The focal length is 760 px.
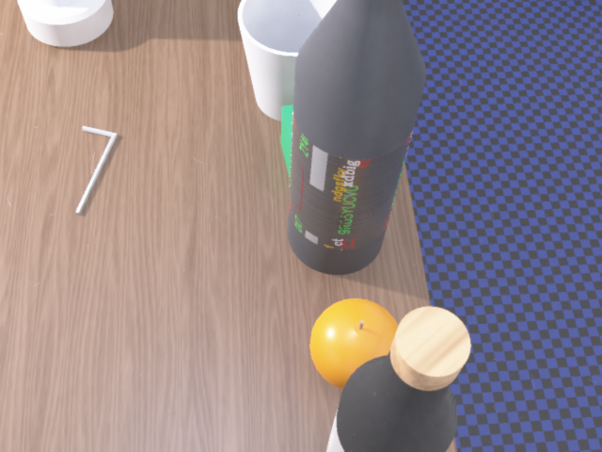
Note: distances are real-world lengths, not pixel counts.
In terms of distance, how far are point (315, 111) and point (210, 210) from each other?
200mm

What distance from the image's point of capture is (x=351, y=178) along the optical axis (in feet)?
1.523

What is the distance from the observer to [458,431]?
1.404 metres

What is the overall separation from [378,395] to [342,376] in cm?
14.7

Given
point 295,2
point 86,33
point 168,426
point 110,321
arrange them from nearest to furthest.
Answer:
point 168,426
point 110,321
point 295,2
point 86,33

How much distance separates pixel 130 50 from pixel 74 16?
0.055 metres

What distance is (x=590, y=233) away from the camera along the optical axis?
5.372 ft

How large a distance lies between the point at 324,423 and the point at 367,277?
0.118 meters

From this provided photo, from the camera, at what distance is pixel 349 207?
0.493 meters

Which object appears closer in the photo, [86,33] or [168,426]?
[168,426]

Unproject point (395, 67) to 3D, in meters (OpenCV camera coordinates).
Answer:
(0.050, -0.084, 0.403)

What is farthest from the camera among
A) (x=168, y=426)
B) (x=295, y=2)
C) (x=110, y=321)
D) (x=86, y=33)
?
(x=86, y=33)

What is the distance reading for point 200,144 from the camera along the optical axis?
0.634 meters

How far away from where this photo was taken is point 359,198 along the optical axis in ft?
1.588

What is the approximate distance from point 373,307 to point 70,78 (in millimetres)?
351

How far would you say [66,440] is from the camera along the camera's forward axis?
505 millimetres

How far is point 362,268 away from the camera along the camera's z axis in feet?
1.902

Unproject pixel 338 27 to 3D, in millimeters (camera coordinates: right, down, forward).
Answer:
(19, -103, 394)

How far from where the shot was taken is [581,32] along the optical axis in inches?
76.71

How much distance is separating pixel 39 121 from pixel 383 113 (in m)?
0.350

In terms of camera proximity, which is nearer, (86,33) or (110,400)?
(110,400)

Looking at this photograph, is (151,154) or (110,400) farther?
(151,154)

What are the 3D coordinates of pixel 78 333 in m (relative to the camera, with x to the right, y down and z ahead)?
(-0.160, 0.078, 0.544)
